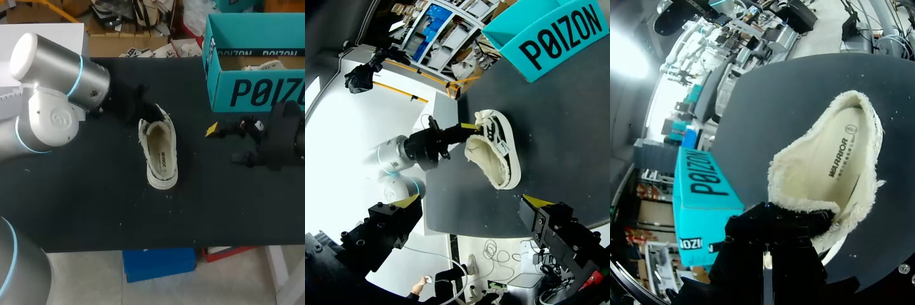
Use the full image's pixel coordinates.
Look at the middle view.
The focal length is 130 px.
* **the shoe near [493, 149] camera depth:** 30 centimeters.
* **the point at [535, 173] depth:** 27 centimeters.
* **the point at [538, 249] z-depth:** 64 centimeters.
